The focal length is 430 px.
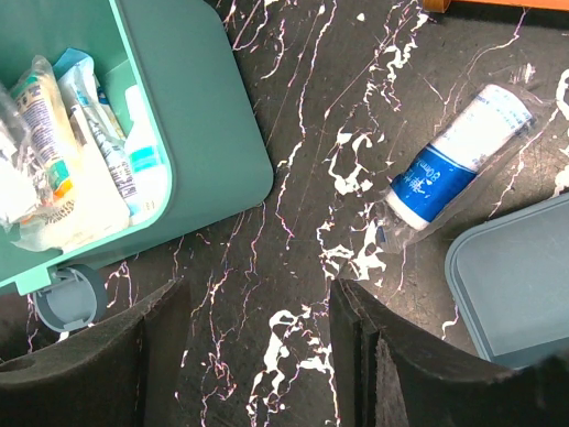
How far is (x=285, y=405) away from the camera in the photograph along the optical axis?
1.024 ft

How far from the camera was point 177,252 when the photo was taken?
13.39 inches

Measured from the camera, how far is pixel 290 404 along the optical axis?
12.24 inches

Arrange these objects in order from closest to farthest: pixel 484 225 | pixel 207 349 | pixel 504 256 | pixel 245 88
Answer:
1. pixel 484 225
2. pixel 504 256
3. pixel 245 88
4. pixel 207 349

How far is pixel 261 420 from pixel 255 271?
116 millimetres

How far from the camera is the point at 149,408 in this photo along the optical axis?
0.314ft

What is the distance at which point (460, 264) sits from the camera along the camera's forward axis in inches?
10.01

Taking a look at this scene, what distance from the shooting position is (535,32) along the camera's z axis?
0.237 meters

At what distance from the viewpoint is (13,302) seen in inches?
16.73

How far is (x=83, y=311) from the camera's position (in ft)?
0.788

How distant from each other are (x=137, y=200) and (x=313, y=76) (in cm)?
15.6

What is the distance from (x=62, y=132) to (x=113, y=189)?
0.168ft

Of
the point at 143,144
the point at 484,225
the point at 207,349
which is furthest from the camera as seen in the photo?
the point at 207,349

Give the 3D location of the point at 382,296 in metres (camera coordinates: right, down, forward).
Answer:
(0.064, 0.054, 0.279)

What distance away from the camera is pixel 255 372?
0.320 m

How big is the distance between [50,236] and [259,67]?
7.56 inches

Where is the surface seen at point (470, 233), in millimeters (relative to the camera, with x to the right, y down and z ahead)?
(98, 11, 227)

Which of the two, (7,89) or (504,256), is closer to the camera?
(504,256)

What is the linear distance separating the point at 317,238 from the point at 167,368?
0.623ft

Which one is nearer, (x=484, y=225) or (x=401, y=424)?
(x=401, y=424)

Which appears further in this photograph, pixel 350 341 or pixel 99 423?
pixel 350 341

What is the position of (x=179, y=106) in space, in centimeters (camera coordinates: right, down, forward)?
(-5.1, -5.2, 21.3)

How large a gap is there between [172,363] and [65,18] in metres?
0.252
